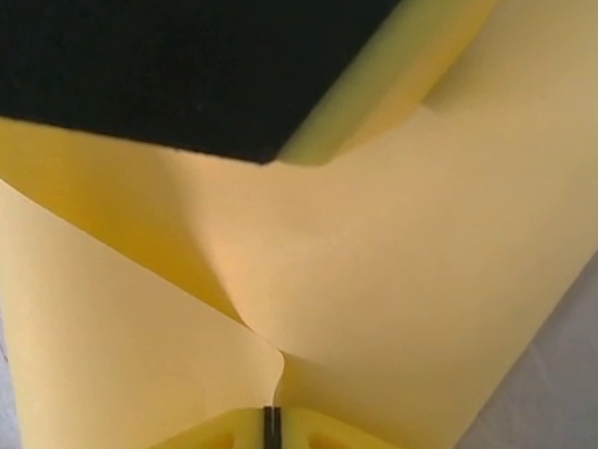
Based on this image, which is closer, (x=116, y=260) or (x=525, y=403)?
(x=525, y=403)

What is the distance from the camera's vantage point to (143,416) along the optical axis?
0.103m

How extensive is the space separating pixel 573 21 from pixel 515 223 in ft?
0.090

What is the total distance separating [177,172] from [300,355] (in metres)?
0.035

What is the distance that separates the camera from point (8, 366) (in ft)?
0.385

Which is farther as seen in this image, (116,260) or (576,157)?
(116,260)

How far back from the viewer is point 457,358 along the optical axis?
8.8 centimetres

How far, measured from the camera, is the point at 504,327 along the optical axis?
0.282 feet

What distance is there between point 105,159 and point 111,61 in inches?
2.83

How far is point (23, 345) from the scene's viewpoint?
111 mm

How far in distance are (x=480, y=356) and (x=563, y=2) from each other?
0.159 ft

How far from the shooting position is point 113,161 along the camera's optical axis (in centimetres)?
10.6

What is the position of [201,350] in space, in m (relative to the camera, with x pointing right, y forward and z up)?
(-0.016, 0.100, -0.020)

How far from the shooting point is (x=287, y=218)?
3.77 inches

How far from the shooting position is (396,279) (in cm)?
9.1

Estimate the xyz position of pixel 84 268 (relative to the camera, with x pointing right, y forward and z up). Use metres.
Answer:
(-0.037, 0.106, -0.008)

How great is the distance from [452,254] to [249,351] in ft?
0.112

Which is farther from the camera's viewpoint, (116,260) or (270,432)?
(116,260)

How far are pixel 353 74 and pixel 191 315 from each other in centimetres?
6.5

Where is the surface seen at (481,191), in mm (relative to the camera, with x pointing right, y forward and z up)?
(25, 87, 5)

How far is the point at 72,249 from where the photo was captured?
107mm
